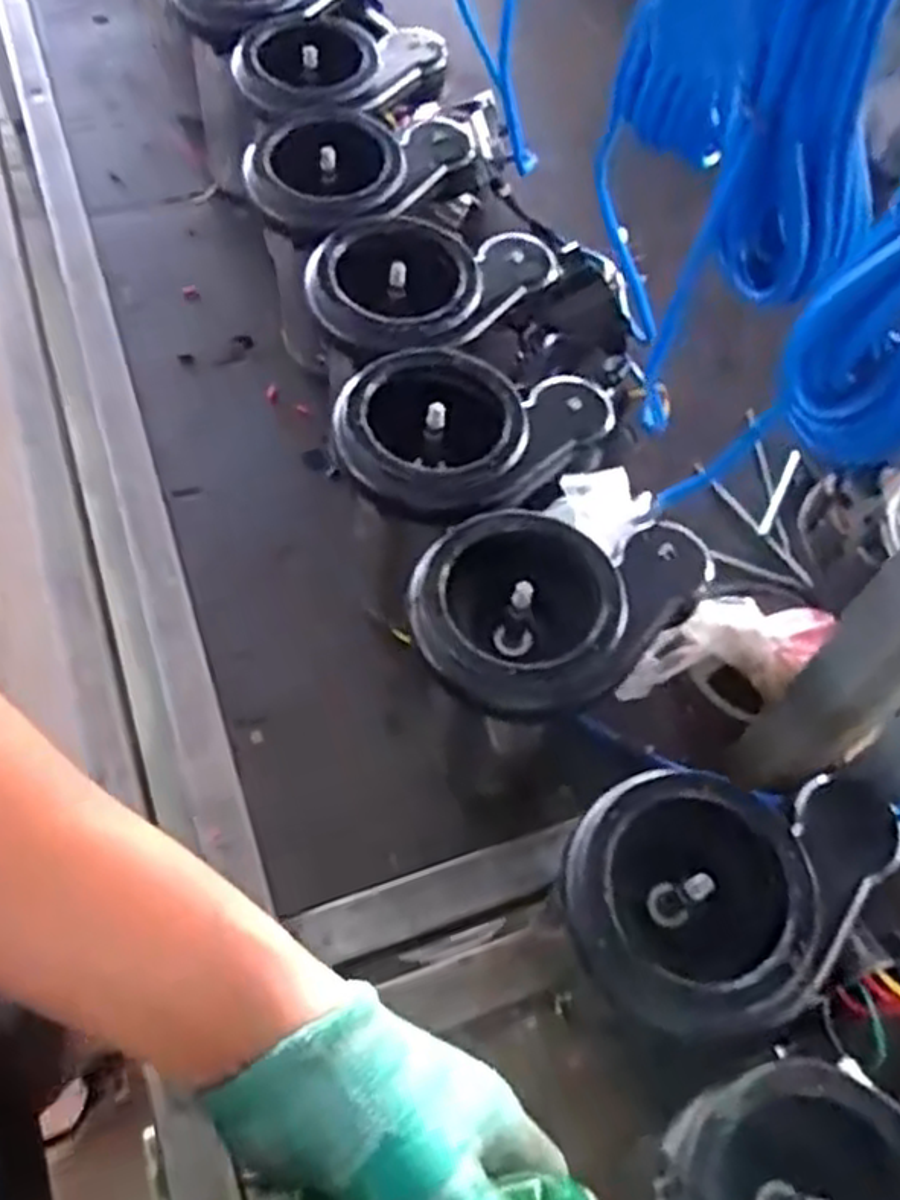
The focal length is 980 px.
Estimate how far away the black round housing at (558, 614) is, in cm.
55.4
